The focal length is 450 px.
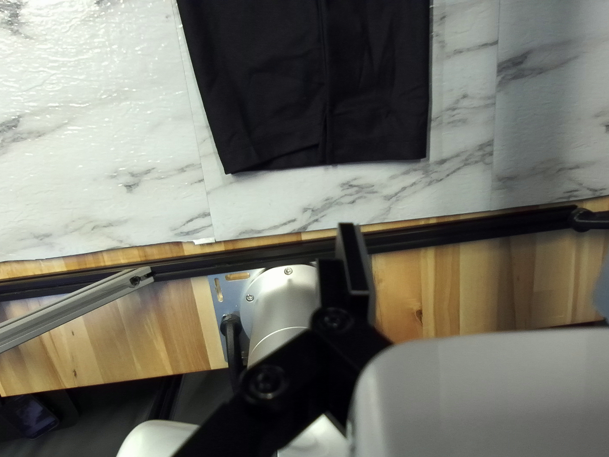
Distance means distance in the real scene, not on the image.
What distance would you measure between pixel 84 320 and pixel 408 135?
42.8cm

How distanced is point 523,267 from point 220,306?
0.361 meters

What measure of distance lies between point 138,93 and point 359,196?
0.818 feet

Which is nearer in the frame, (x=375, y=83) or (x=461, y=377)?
(x=461, y=377)

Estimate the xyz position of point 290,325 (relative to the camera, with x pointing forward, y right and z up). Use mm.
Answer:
(398, -13, -87)

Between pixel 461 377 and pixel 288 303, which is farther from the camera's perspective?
pixel 288 303

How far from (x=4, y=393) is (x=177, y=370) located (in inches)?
8.78

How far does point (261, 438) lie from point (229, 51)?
15.85 inches

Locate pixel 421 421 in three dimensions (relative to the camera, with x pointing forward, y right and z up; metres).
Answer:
(0.067, 0.018, -0.029)

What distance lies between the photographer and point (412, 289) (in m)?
0.536

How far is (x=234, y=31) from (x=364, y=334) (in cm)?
39.0

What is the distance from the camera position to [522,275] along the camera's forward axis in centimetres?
53.6

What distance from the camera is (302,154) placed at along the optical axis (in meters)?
0.458

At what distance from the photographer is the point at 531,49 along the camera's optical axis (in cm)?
44.2

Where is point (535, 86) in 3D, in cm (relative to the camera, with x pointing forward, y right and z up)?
(45.5, 23.3, 14.3)

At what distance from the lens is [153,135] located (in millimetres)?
451

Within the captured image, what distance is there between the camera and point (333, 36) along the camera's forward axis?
41.9 centimetres

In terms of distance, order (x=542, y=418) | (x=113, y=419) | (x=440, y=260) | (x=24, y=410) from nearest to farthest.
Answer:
(x=542, y=418) → (x=440, y=260) → (x=24, y=410) → (x=113, y=419)

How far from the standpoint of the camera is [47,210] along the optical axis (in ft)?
1.549

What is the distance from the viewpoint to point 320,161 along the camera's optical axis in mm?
461

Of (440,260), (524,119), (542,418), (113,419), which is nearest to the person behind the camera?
(542,418)

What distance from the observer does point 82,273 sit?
50.0cm

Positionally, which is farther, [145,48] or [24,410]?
[24,410]
